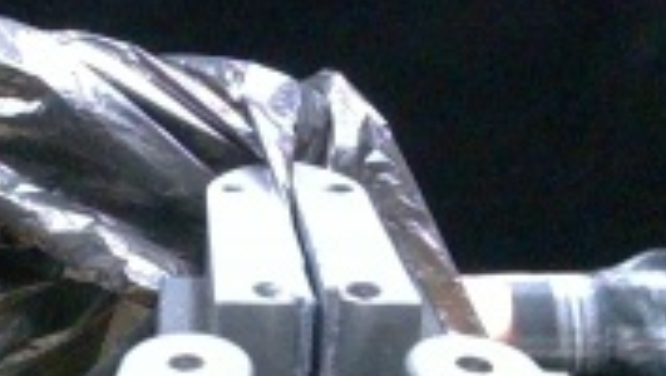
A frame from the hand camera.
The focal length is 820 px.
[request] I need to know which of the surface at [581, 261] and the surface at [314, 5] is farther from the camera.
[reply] The surface at [581, 261].
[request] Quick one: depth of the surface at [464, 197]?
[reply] It's about 1.52 meters away.
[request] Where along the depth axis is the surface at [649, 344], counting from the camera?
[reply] Looks like 0.55 meters.
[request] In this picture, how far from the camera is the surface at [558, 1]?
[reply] The depth is 1.37 meters.
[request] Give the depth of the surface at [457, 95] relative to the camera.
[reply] Looks like 1.43 meters.
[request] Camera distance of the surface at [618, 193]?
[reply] The camera is 1.52 meters from the surface at [618, 193].
